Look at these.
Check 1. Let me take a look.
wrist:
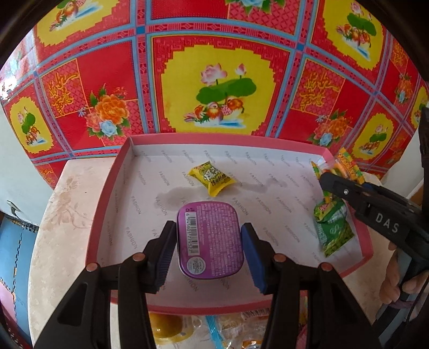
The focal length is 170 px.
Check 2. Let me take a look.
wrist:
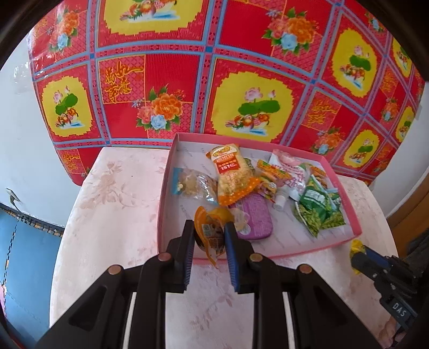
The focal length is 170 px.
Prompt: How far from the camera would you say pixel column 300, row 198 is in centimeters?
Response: 19.4 centimeters.

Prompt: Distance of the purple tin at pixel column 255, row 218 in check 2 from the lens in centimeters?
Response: 16.8 centimeters.

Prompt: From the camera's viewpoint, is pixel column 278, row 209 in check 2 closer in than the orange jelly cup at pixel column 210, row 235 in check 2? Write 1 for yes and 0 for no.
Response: 0

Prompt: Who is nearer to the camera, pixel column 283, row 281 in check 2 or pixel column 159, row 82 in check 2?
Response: Pixel column 283, row 281 in check 2.

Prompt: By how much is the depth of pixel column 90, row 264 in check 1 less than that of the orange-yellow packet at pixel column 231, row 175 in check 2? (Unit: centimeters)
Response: 11.9 centimeters.

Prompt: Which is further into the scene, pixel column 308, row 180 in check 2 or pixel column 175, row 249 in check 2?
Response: Pixel column 308, row 180 in check 2.

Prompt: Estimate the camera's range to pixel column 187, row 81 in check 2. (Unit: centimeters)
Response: 17.3 centimeters.

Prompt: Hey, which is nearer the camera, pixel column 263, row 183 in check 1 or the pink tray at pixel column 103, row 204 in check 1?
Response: The pink tray at pixel column 103, row 204 in check 1.

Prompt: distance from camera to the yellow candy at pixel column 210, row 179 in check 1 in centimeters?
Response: 16.4 centimeters.

